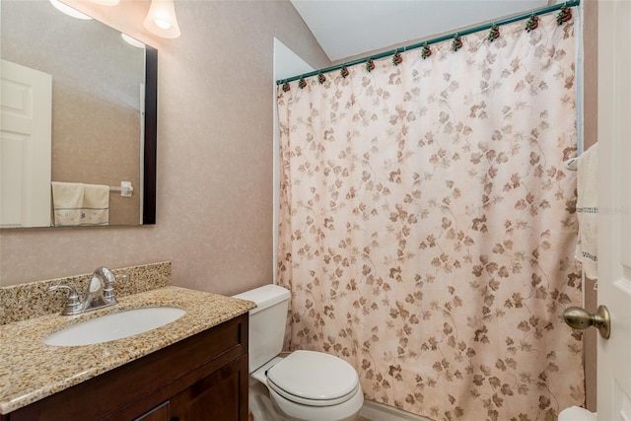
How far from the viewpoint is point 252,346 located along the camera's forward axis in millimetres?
1500

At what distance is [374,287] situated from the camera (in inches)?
67.2

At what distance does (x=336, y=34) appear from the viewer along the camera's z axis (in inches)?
91.7

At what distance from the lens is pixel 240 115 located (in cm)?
173

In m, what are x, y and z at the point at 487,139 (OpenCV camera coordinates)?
(0.82, -0.34, 1.44)

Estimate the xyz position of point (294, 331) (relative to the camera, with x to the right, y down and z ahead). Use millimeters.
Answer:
(-139, 794, 1978)

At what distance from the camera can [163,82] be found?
134cm

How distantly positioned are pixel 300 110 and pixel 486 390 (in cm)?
184

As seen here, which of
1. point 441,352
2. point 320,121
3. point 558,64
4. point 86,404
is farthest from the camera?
point 320,121

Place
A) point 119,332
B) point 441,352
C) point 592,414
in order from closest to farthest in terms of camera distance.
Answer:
point 592,414 < point 119,332 < point 441,352

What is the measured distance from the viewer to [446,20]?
2102 mm

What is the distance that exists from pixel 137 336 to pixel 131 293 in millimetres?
484

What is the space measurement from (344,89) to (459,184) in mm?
858

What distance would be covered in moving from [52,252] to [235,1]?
154cm

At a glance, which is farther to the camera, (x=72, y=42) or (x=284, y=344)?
(x=284, y=344)

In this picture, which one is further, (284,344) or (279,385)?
(284,344)

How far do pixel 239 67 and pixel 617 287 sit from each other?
1.81m

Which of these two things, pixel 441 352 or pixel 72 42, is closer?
pixel 72 42

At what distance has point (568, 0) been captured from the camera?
53.6 inches

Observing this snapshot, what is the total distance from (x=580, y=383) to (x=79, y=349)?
184 cm

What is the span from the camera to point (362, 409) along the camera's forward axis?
1.76 metres

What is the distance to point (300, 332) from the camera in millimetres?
1952

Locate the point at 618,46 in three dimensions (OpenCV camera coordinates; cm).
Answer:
(56, -30, 56)
